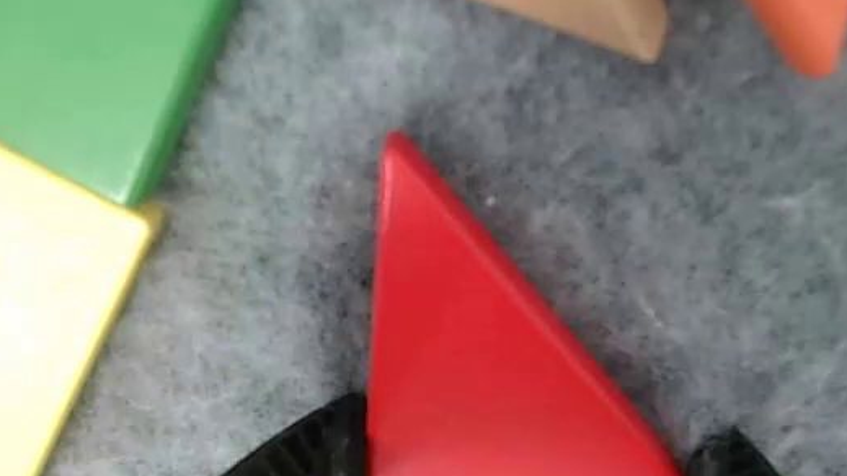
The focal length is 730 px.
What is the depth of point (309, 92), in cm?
9.3
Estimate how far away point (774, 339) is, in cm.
10.7
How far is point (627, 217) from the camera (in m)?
0.099
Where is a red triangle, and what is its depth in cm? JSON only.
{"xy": [516, 463], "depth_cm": 11.0}
